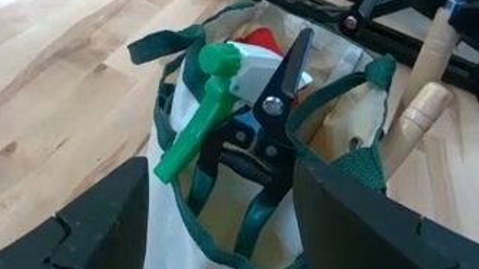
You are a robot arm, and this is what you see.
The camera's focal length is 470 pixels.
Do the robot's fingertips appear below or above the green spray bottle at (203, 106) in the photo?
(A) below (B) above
A
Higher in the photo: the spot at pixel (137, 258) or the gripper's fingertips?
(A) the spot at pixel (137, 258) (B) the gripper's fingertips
B
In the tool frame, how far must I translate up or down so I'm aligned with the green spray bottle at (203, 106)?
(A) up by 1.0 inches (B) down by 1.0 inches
B
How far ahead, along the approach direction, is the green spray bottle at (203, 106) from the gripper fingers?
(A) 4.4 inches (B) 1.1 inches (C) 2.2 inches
A
